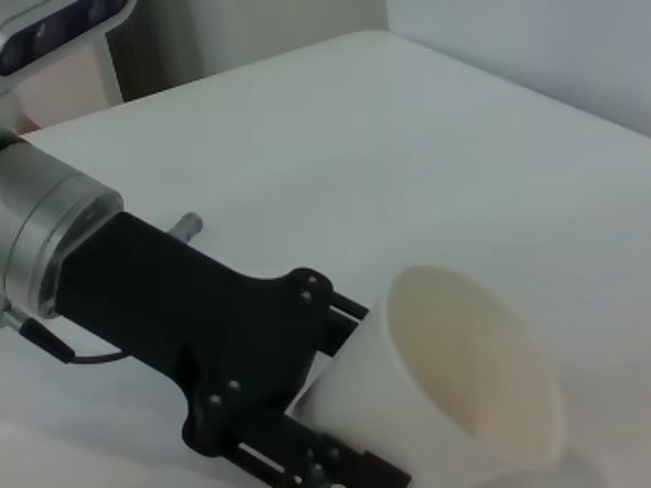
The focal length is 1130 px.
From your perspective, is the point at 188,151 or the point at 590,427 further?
the point at 188,151

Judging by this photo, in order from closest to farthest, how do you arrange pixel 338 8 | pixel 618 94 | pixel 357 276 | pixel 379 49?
1. pixel 357 276
2. pixel 618 94
3. pixel 379 49
4. pixel 338 8

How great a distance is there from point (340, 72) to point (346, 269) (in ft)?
1.030

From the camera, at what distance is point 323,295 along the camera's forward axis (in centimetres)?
42.2

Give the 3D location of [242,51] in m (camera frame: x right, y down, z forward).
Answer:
(-0.112, -0.262, 1.536)

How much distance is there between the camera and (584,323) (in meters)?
0.540

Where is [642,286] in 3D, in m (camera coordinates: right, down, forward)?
(0.155, 0.020, 0.564)

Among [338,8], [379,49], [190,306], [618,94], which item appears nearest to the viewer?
[190,306]

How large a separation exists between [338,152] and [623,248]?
0.220 metres

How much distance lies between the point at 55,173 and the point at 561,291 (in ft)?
0.878

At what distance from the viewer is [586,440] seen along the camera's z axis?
468mm

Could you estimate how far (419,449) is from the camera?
38.8 cm

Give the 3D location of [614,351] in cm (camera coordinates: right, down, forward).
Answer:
(12.9, 4.8, 51.8)

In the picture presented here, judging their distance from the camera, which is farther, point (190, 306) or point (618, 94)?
point (618, 94)

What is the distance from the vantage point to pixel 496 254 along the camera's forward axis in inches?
23.89

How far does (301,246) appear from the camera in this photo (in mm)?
642

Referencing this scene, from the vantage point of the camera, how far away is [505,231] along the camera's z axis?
629 mm

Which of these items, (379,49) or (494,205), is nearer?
(494,205)

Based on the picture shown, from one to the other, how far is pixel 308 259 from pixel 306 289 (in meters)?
0.207

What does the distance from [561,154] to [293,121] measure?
201 millimetres

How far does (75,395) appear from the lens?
0.537 meters

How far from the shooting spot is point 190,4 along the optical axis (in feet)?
5.426

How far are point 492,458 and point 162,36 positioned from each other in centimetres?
152.2
